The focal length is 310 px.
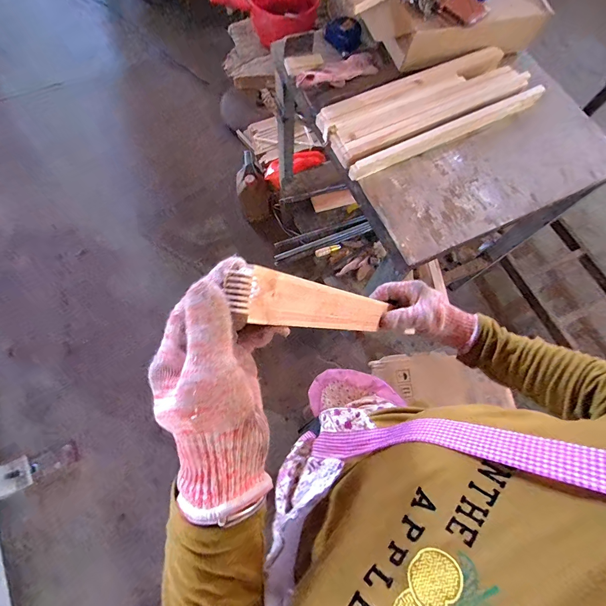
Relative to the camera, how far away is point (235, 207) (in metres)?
1.612

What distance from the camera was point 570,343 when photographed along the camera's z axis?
128.7 cm

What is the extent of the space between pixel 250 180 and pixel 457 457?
1.350m

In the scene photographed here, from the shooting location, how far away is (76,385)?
4.518ft

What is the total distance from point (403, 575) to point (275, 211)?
1462mm

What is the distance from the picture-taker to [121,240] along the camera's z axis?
1.528 meters

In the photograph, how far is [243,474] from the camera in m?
0.189

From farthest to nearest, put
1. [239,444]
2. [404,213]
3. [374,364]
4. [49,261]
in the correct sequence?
[49,261] > [374,364] > [404,213] > [239,444]

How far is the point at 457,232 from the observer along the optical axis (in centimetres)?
63.5

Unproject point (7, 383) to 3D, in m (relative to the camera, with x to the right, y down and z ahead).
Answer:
(-1.155, 0.316, 1.210)

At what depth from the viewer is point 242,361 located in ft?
0.773

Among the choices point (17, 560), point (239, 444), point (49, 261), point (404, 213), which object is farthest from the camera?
point (49, 261)

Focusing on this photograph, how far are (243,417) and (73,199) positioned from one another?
1859mm

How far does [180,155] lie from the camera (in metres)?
1.871

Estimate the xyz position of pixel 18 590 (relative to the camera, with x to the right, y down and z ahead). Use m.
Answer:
(-0.960, 0.971, 1.043)

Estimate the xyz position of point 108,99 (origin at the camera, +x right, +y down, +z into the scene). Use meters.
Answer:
(-1.014, -1.061, 1.616)

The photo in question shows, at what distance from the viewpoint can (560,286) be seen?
4.763 ft

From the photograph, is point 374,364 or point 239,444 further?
point 374,364

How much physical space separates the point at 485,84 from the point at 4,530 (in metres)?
1.970

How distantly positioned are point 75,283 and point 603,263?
2.598 meters

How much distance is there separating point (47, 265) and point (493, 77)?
183.2 cm

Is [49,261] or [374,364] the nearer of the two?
[374,364]

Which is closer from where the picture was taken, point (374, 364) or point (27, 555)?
point (374, 364)
